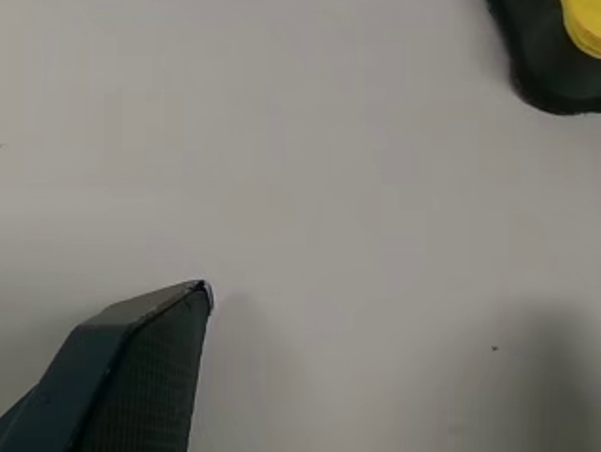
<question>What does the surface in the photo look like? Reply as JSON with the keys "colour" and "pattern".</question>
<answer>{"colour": "light grey", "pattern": "plain"}</answer>
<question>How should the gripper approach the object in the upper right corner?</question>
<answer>Slowly, after centring it in view</answer>
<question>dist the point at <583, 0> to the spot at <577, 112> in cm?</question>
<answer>2.7 centimeters</answer>
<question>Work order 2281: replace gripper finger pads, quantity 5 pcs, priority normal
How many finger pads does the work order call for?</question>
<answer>5 pcs</answer>
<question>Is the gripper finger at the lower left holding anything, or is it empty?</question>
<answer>The visible finger is not touching any object, so it looks empty.</answer>
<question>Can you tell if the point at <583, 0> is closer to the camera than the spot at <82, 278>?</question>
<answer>no</answer>
